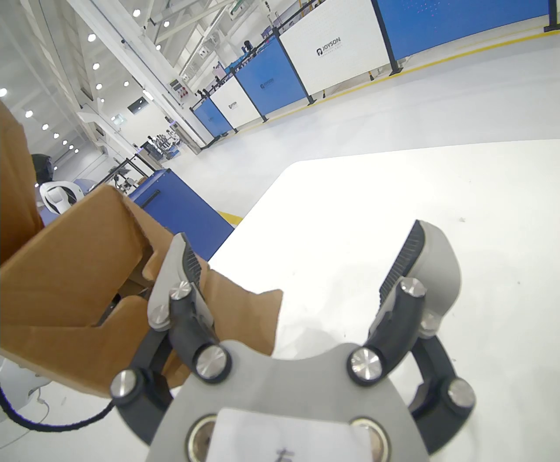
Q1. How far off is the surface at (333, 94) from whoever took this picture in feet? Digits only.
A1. 11.2

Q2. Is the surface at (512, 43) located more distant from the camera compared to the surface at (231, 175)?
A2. no

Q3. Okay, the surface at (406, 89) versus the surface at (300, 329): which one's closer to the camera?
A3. surface at (300, 329)

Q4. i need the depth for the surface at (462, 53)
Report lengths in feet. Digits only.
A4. 6.8

